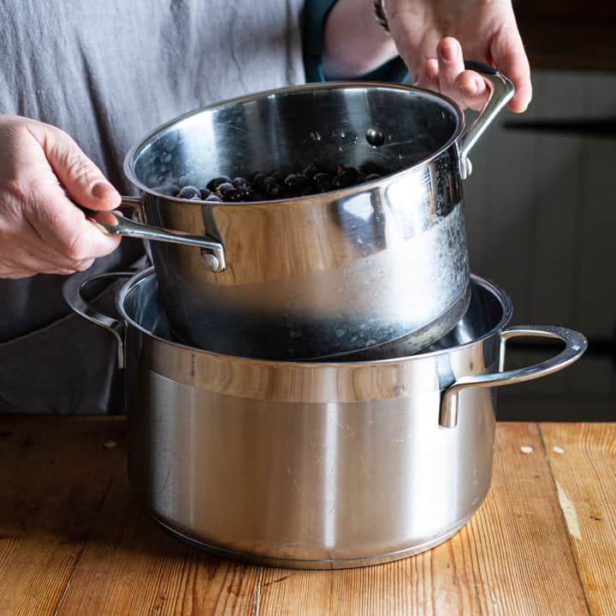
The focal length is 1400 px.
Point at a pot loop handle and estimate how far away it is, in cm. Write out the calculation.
Location: (514, 375)
Endpoints: (441, 405), (577, 332)
Apparent span = sqrt((577 - 441)^2 + (405 - 332)^2) = 154 px
Physical span ≈ 9.2 cm
Depth = focal length * physical span / apparent span = 1400 * 9.2 / 154 = 83.6 cm
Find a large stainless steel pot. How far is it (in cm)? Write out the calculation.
Location: (317, 438)
Endpoints: (129, 438), (578, 357)
Apparent span = sqrt((578 - 129)^2 + (438 - 357)^2) = 456 px
Physical span ≈ 27.2 cm
Depth = focal length * physical span / apparent span = 1400 * 27.2 / 456 = 83.5 cm
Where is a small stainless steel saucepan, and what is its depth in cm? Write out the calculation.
Location: (313, 237)
Endpoints: (108, 230), (460, 192)
Apparent span = sqrt((460 - 108)^2 + (230 - 192)^2) = 354 px
Physical span ≈ 21.0 cm
Depth = focal length * physical span / apparent span = 1400 * 21.0 / 354 = 83.1 cm
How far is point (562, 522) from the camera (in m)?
0.90
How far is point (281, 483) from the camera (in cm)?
82.8
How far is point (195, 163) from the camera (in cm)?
93.8
